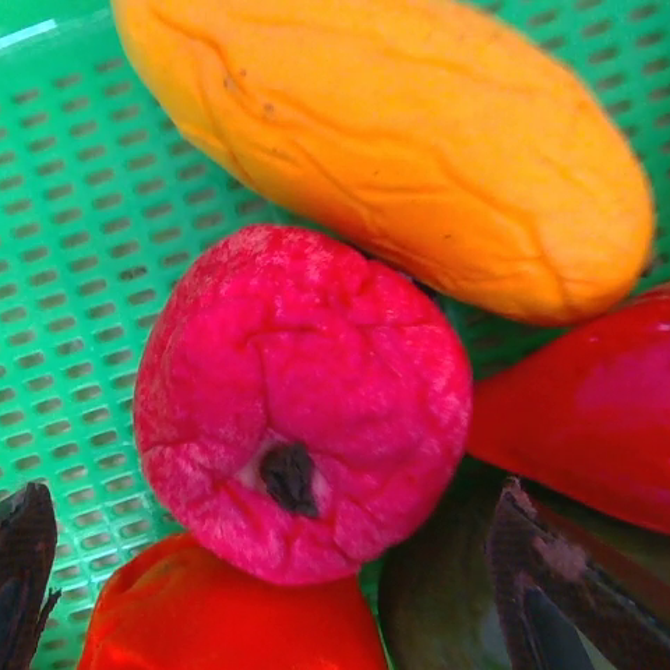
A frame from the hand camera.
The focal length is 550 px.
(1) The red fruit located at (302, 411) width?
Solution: About 5.9 centimeters.
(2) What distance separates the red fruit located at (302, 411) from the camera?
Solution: I'd estimate 8.7 centimeters.
